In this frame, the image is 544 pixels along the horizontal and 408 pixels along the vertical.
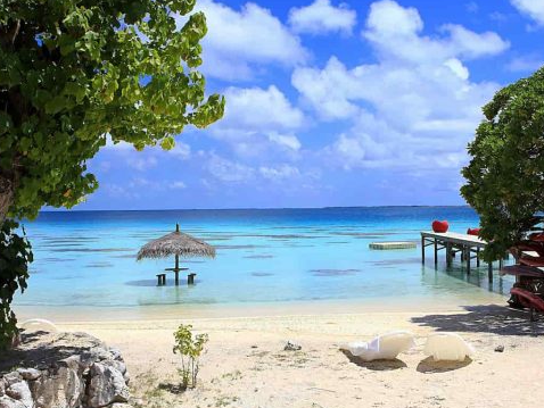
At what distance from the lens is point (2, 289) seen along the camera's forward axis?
23.9 feet

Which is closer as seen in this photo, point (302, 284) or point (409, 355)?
point (409, 355)

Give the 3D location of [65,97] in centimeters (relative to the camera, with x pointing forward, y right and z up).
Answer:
(578, -177, 92)

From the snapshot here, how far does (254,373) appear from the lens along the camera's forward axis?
27.7 feet

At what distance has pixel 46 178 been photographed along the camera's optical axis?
20.7 feet

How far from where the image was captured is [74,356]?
714 cm

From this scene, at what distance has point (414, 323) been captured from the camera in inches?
517

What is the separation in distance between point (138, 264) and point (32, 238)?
32157 millimetres

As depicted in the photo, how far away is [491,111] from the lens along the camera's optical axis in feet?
48.6

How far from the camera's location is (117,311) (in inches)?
728

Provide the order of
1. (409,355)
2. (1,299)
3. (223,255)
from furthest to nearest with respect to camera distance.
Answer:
(223,255), (409,355), (1,299)

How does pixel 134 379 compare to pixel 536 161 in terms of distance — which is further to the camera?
pixel 536 161

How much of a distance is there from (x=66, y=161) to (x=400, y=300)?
14224 mm

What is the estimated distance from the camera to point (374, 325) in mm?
13192

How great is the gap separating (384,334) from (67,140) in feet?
16.2

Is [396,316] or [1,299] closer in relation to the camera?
[1,299]

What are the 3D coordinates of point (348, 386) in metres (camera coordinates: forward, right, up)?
(7.79, 0.92, -2.18)

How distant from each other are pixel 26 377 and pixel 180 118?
9.92ft

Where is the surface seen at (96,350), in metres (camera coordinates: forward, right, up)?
(7.44, -1.94, -1.63)

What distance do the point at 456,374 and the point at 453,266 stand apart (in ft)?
74.9

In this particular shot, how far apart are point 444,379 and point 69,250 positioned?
3678 centimetres

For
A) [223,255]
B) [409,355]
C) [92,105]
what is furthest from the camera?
[223,255]

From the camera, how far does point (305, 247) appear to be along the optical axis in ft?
146
